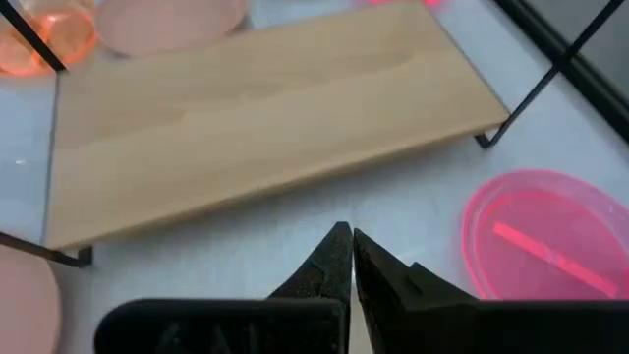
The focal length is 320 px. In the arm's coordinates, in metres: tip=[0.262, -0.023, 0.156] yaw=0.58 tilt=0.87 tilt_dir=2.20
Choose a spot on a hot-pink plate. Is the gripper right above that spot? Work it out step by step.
Hot-pink plate: at (550, 245)
Spot straight below the gripper: (338, 304)
Error right in the image ≈ 0.183 m
Error up in the image ≈ 0.048 m
Image right, in the arm's axes = (cos(yaw), sin(yaw)) = (cos(0.58), sin(0.58)) = (0.836, 0.548)
Image up, in the arm's axes = (-sin(yaw), cos(yaw)) = (-0.548, 0.836)
Move = error right × image right + error up × image up = 0.183 × (0.836, 0.548) + 0.048 × (-0.548, 0.836) = (0.127, 0.140) m
Goal = tip + move = (0.262, -0.023) + (0.127, 0.140) = (0.389, 0.117) m
Length of the move = √(0.127² + 0.140²) = 0.189 m
Lined up (within 0.02 m)? 0.189 ≥ 0.02, so no
